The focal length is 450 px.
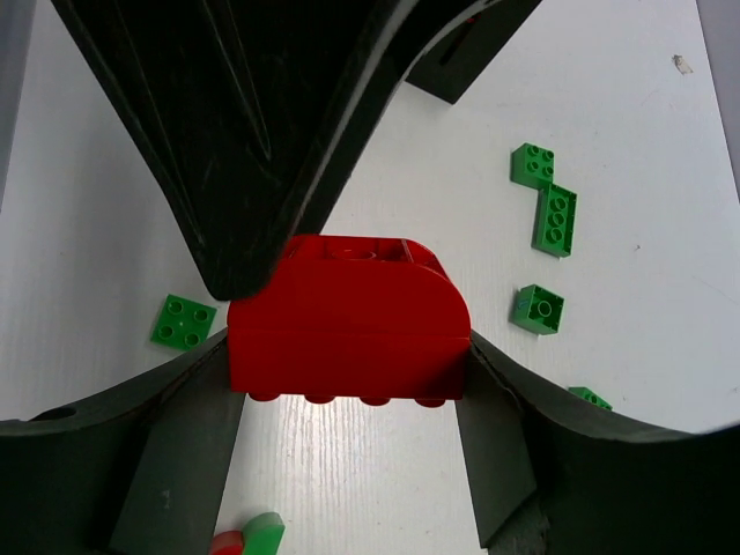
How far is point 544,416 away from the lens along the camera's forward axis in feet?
0.250

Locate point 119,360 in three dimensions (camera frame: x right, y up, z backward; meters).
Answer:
(-0.159, -0.048, -0.284)

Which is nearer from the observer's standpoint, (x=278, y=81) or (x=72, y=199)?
(x=278, y=81)

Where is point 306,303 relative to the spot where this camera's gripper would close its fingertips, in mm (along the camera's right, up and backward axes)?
(-10, 12, 35)

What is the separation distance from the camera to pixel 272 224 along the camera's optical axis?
0.326 feet

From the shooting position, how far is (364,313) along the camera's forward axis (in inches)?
4.55

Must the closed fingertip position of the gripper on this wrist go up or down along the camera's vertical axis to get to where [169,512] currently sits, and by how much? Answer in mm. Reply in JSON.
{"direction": "down", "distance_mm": 28}

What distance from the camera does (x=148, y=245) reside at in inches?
12.01

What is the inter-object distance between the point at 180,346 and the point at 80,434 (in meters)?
0.237

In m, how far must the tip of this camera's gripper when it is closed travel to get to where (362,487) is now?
0.208

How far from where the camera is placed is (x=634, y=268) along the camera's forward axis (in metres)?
0.442

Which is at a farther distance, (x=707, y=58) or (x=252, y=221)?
(x=707, y=58)

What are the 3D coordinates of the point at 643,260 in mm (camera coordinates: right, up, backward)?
(273, 24, -449)

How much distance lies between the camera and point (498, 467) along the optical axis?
0.309 ft

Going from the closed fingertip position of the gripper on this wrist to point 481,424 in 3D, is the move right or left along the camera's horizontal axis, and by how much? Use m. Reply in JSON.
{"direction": "right", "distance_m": 0.033}

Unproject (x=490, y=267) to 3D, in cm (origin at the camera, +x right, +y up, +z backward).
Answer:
(10.3, 1.4, -38.9)

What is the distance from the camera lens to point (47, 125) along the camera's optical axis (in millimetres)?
301

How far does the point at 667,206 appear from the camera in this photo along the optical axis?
478mm

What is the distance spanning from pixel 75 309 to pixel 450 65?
33.2 centimetres

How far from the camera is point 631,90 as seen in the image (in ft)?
1.643

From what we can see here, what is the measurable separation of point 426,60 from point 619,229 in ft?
0.826

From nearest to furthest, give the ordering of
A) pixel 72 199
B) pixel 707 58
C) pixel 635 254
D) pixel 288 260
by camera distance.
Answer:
pixel 288 260 → pixel 72 199 → pixel 635 254 → pixel 707 58

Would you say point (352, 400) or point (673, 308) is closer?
point (352, 400)

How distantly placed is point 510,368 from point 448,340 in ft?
0.061

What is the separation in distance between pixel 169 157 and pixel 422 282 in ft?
0.210

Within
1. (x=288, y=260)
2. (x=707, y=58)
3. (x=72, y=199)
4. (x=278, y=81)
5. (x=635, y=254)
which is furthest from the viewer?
(x=707, y=58)

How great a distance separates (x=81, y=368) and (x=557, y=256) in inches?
15.02
